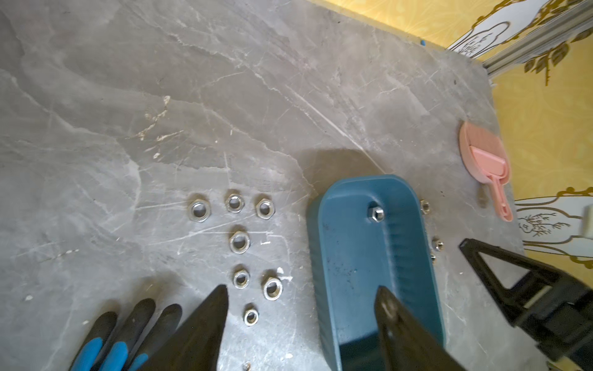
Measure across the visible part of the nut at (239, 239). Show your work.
True size: about 2.5 cm
Edges: (239, 231), (239, 253)
Size in the image = 253 - 231 = 22 px
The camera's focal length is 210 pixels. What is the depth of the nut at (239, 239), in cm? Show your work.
Distance from the camera = focal length * true size / size in the image = 210 * 2.5 / 22 = 23.9 cm
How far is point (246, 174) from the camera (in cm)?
27.9
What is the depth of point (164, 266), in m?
0.23
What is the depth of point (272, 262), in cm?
27.1
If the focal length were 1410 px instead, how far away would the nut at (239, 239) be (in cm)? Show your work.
Distance from the camera = focal length * true size / size in the image = 1410 * 2.5 / 22 = 160.2 cm
